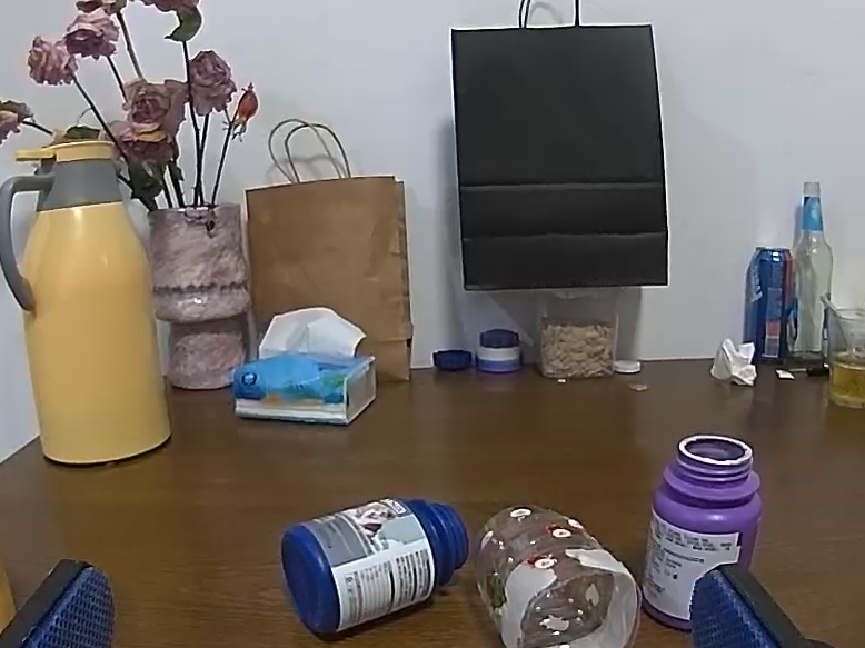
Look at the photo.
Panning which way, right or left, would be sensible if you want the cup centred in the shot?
Right.
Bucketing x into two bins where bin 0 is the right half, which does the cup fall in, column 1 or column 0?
Column 0.
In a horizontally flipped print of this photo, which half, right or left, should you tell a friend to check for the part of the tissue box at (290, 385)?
Right.
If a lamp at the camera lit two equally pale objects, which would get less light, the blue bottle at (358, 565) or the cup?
The cup.
